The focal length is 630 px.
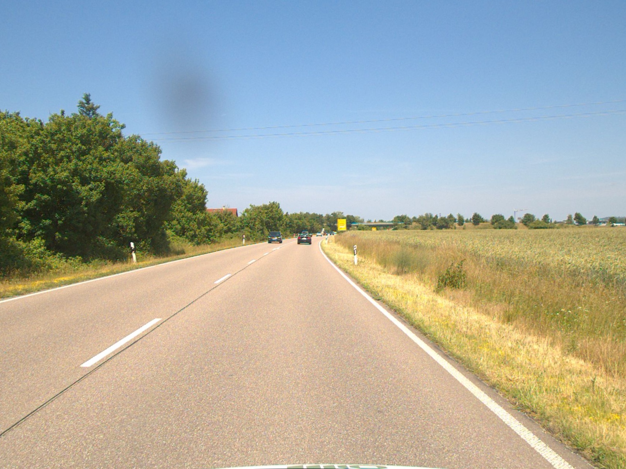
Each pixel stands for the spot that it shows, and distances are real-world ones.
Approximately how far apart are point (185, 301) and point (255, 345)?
18.9 ft

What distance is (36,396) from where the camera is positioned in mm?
5932

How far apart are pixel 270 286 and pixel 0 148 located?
9587 millimetres

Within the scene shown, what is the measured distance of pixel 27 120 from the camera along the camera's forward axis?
2973 centimetres

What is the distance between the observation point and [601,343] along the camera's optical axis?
30.0 feet

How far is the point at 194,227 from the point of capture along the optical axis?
193 feet

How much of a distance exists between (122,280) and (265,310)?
9137 millimetres

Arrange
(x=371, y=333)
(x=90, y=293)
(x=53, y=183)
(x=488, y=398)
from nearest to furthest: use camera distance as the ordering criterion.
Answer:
(x=488, y=398), (x=371, y=333), (x=90, y=293), (x=53, y=183)

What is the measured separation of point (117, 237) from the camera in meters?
39.5

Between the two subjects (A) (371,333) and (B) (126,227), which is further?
(B) (126,227)

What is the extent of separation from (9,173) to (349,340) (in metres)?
16.4

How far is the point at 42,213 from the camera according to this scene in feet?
107

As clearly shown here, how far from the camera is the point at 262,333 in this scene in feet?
31.7

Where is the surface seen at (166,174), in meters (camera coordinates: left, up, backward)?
(10.06, 3.94, -43.09)

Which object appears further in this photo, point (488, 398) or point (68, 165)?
point (68, 165)

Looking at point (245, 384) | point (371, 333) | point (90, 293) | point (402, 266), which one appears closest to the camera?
point (245, 384)

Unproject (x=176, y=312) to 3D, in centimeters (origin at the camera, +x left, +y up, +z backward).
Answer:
(263, -144, -1214)

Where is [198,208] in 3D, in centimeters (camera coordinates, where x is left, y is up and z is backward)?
(1103, 242, -6070)

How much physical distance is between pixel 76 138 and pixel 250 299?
1872 centimetres

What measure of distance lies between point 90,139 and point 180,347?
24071 mm

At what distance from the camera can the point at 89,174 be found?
29228 mm

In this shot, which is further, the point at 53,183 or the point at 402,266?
the point at 53,183

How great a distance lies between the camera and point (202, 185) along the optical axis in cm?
6015
